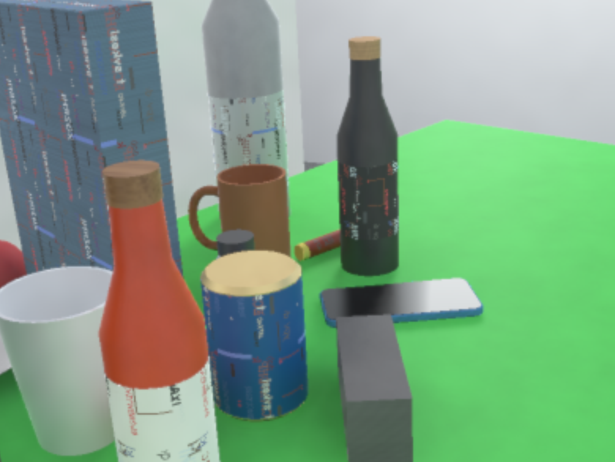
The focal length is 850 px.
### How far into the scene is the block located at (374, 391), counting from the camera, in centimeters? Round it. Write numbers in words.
fifty-six centimetres

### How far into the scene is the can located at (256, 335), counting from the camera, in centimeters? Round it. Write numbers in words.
fifty-nine centimetres

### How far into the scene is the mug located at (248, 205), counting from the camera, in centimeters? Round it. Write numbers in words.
eighty-two centimetres

